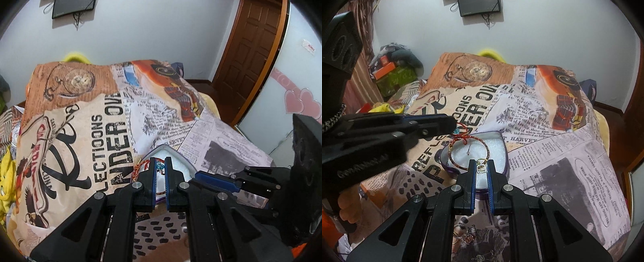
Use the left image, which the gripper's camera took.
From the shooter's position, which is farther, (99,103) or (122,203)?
(99,103)

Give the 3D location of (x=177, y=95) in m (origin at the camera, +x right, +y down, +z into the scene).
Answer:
(0.057, -0.123, 0.430)

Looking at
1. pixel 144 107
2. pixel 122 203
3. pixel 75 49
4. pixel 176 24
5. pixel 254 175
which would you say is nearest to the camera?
pixel 122 203

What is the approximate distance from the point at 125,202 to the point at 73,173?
0.504ft

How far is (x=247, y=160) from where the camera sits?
23.4cm

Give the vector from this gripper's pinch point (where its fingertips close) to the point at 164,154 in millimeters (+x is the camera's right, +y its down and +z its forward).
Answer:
(4, 5, 67)

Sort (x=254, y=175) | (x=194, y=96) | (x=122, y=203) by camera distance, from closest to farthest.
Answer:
(x=122, y=203), (x=254, y=175), (x=194, y=96)

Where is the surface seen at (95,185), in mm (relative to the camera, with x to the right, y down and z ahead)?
(-102, 86, 159)

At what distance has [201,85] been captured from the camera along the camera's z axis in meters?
1.994

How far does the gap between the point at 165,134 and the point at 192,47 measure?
65.66 inches

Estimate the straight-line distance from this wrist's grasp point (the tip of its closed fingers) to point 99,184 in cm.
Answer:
11.4

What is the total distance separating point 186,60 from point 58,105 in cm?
169.1

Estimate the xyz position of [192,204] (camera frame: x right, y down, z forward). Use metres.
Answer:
(0.018, 0.043, 0.061)

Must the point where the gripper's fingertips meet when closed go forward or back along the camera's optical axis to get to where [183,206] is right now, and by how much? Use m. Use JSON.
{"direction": "back", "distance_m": 0.065}

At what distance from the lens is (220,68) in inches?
67.97

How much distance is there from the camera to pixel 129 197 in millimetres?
66

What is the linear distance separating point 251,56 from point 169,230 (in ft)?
6.616

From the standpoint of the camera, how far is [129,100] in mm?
288

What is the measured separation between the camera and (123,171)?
182 millimetres

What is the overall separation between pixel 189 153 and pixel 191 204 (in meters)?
0.179

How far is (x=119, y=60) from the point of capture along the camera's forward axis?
44.09 inches

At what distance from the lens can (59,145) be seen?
163 mm

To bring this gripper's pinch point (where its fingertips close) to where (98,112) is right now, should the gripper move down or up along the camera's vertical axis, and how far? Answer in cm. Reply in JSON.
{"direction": "up", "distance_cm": 7.1}

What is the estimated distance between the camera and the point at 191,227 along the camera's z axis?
0.046 m

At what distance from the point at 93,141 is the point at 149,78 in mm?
417

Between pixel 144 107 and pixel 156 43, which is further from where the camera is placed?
pixel 156 43

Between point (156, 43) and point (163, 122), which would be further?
point (156, 43)
